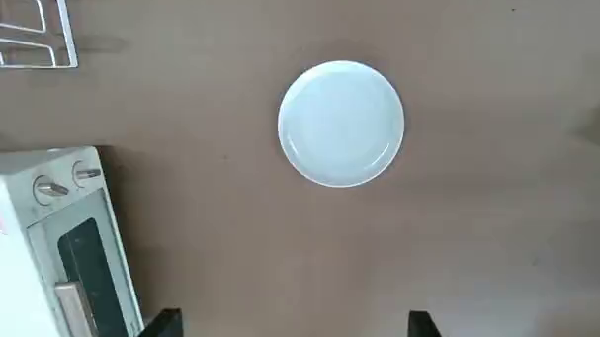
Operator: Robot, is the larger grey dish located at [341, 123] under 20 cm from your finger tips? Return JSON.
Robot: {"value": false}
